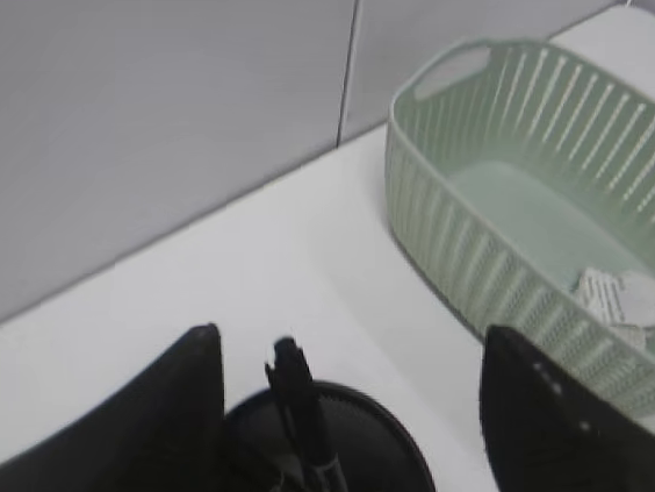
Input: At what distance from the camera does point [635, 202] appear?
Output: 375 mm
Input: Distance of point [335, 484] from the lens?
Output: 184 mm
Input: How much distance lies between point [497, 342] and point [335, 484], point to point?
Output: 98 mm
Input: In the actual world, point [635, 202] is how far from point [440, 9]?
Output: 188 mm
Input: Depth ordering question: point [440, 9] in front of point [497, 342] relative to the camera? Reply YES or NO.
Output: NO
Input: Identify whichever of point [462, 38] and point [436, 322] lies farther from the camera.
Output: Point [462, 38]
Input: What distance separates point [109, 319] from the camera?
Output: 320 mm
